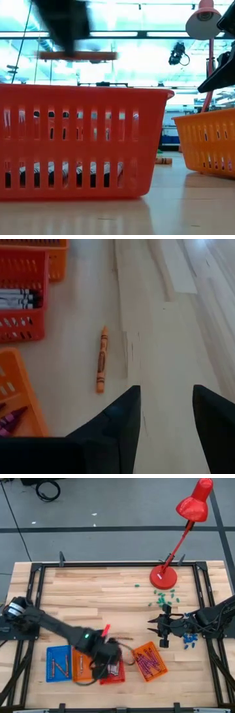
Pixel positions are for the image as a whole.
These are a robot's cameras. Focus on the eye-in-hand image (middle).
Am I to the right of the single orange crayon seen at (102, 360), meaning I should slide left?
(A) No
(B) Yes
(B)

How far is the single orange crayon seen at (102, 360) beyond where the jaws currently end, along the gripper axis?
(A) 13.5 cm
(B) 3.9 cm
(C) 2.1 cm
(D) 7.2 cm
(A)

